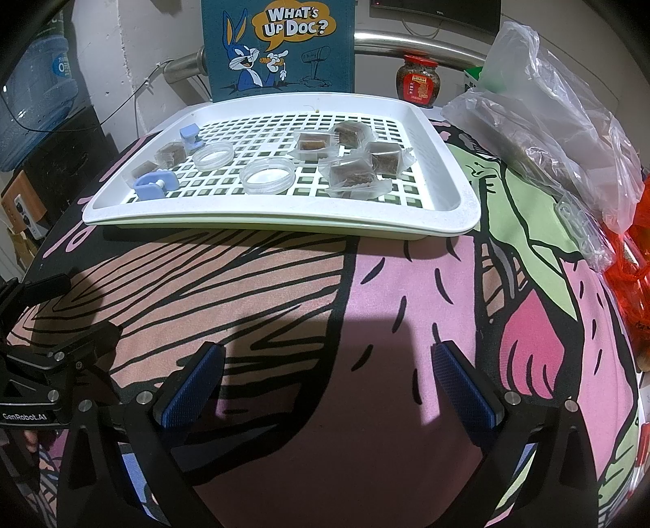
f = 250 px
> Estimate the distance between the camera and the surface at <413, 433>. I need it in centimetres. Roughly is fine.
9
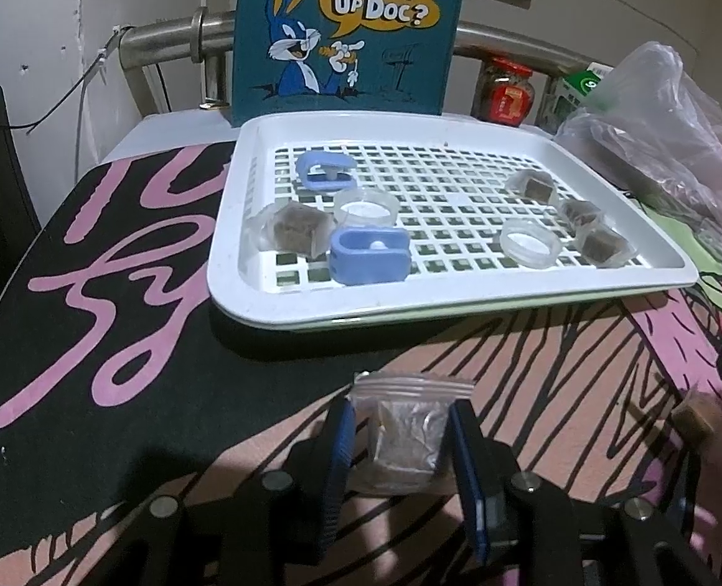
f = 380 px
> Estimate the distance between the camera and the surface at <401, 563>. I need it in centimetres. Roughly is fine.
11
